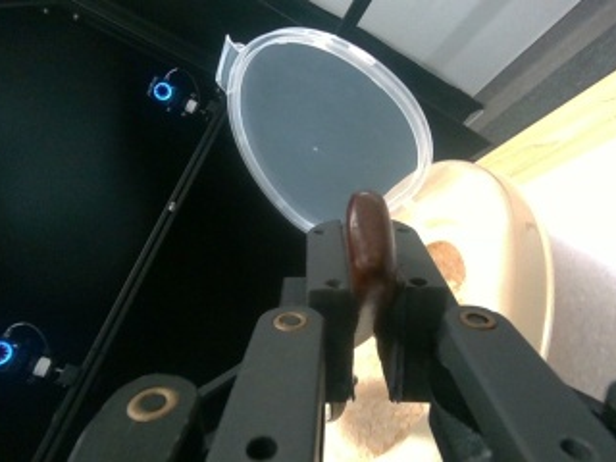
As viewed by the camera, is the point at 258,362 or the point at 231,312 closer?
the point at 258,362

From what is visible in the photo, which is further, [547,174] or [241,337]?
[241,337]

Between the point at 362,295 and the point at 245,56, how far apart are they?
20.4cm

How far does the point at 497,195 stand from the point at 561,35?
6.101 feet

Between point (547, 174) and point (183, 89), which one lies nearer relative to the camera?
point (547, 174)

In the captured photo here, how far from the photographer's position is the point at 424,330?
0.259 feet

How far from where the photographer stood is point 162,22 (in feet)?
4.519

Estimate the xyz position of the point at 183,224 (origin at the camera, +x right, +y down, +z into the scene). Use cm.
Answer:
(-37.4, -2.1, 127.9)

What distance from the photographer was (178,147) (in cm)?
137.1

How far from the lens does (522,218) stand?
16.9cm

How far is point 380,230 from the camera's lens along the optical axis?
0.282 ft

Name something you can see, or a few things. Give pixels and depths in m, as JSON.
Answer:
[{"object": "container", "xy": [509, 260], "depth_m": 0.156}, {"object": "spoon handle", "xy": [370, 247], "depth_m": 0.084}]

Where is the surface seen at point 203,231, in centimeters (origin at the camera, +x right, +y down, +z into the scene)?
(-32.1, 0.3, 129.9)

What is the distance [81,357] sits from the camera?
107.2cm

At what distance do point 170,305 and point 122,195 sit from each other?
0.352 metres

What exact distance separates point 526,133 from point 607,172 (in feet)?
0.545

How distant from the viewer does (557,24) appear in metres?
1.598

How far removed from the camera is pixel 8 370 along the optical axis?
1.004 m
